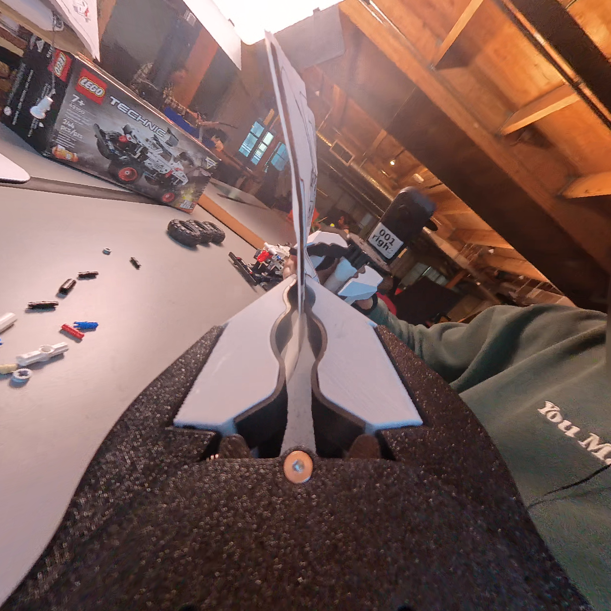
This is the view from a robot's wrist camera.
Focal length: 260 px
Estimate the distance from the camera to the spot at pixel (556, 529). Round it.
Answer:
20 cm
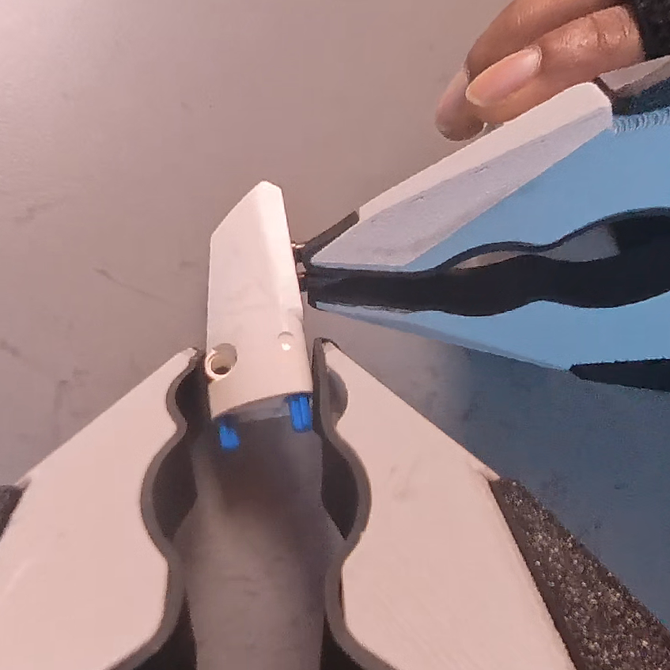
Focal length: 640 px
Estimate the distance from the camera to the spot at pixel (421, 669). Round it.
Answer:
7 cm
